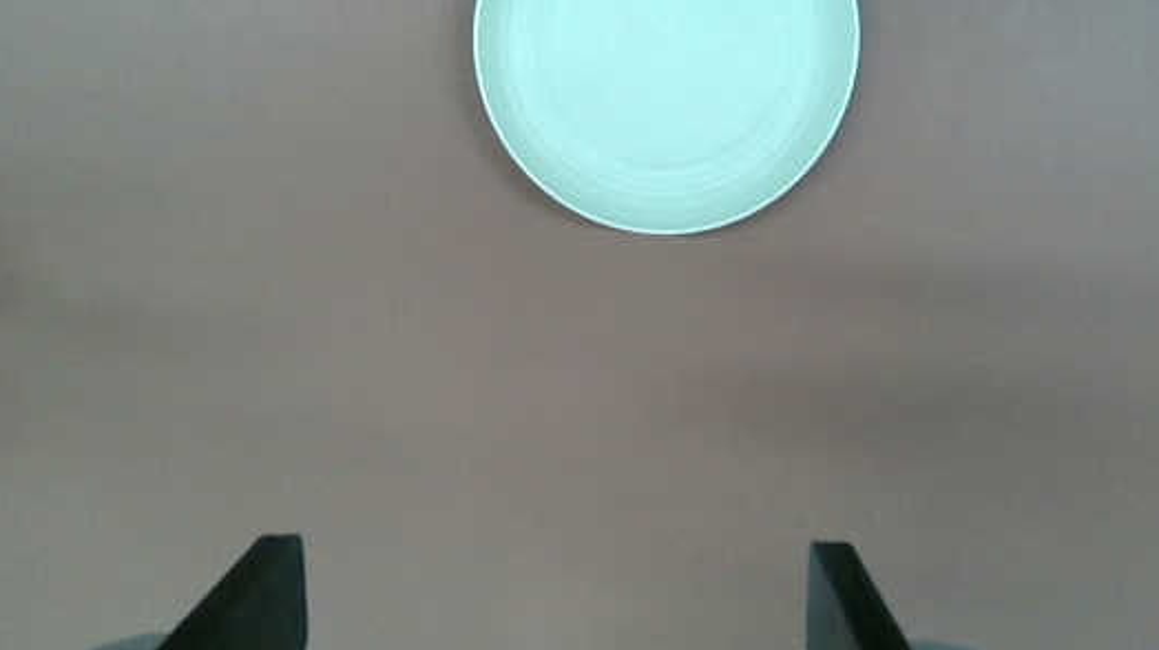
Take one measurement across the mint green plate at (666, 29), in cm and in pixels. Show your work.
Real span ≈ 22.6 cm
Opposite edges: (474, 36), (859, 36)
Span in the image = 859 − 474 = 385 px
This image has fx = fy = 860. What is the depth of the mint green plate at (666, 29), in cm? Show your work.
Depth = focal length × real span ÷ span in the image = 860 × 22.6 ÷ 385 = 50.5 cm
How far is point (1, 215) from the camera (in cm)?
54.1
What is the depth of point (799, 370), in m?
0.57
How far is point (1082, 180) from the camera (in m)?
0.55
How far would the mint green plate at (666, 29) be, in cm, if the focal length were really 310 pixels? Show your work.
Depth = focal length × real span ÷ span in the image = 310 × 22.6 ÷ 385 = 18.2 cm
